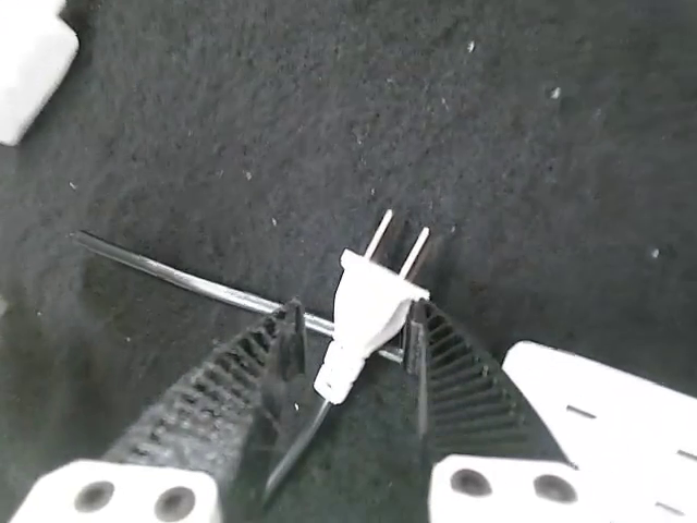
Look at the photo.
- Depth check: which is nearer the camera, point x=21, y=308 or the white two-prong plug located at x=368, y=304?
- Closer: the white two-prong plug located at x=368, y=304
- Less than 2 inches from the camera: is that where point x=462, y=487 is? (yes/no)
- no
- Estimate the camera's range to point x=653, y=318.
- Estimated at 121 millimetres.
